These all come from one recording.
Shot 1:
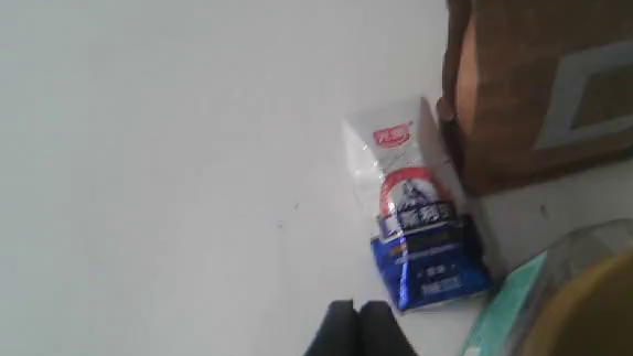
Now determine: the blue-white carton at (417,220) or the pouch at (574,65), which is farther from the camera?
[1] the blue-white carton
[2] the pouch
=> 1
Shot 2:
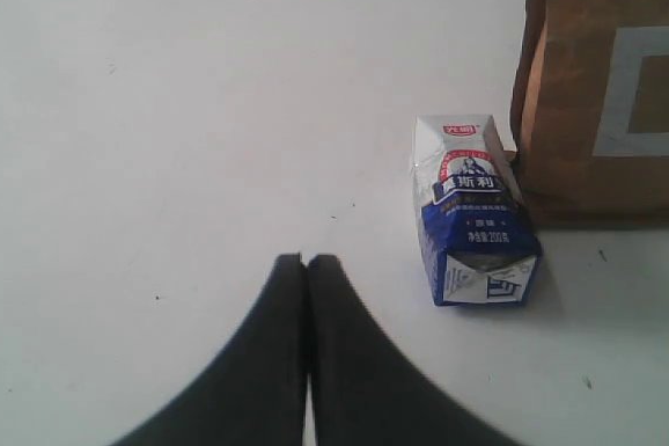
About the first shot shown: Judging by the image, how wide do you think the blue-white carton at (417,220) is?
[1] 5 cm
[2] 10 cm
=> 1
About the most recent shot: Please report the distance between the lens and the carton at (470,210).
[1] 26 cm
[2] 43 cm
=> 1
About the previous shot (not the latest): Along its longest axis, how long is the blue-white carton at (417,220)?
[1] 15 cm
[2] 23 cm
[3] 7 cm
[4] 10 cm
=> 4
